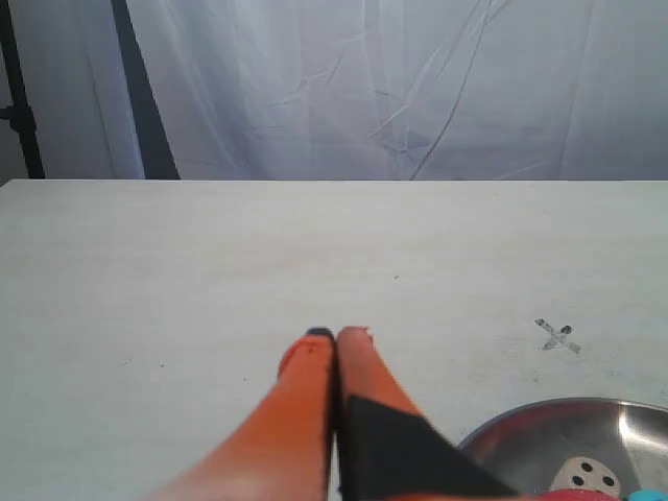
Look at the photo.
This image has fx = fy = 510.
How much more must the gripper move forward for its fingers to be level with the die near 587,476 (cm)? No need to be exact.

11

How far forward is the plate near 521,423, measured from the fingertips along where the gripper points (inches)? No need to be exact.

6

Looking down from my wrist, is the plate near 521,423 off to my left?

no

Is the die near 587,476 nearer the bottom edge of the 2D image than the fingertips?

yes

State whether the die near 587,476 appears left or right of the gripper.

right

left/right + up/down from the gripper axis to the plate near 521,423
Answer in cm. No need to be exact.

right by 12 / down by 16

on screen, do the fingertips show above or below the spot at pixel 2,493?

above

